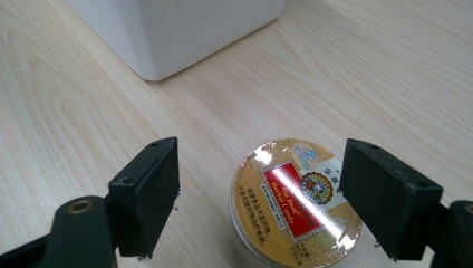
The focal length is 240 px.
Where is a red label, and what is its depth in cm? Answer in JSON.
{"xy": [282, 178], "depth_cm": 13.3}
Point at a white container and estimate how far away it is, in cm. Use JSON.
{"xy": [162, 34], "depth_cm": 15.6}
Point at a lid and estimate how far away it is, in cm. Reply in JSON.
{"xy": [298, 221], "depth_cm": 12.2}
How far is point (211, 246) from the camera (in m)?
0.134
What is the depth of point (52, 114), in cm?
16.6
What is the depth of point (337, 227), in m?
0.122
